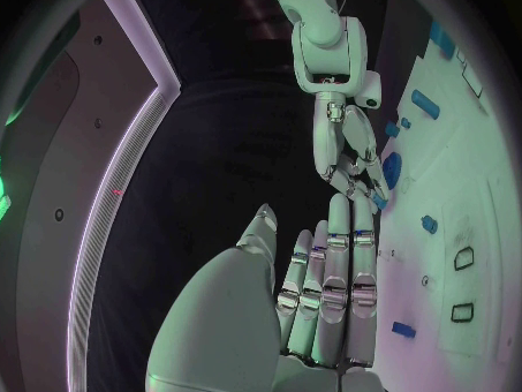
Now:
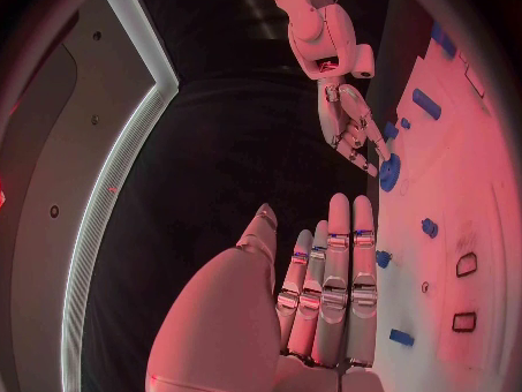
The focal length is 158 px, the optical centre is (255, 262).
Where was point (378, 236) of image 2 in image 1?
[380, 234]
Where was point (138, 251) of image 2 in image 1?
[142, 253]
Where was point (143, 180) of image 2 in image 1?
[146, 182]
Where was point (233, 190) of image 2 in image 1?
[236, 191]
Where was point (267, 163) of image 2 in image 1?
[270, 163]
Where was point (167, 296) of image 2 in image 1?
[172, 297]
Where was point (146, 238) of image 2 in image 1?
[150, 239]
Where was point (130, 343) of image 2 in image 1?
[135, 343]
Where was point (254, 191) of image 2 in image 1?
[257, 192]
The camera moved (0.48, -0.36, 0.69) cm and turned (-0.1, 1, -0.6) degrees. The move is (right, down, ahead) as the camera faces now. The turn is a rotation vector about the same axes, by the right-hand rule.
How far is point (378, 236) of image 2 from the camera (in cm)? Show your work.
Same point in image 1: (380, 234)
Lens distortion: too large to triangulate
Estimated depth: about 22.9 cm
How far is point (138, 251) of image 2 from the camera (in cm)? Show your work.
Same point in image 1: (142, 253)
Lens distortion: too large to triangulate
Estimated depth: about 78.3 cm
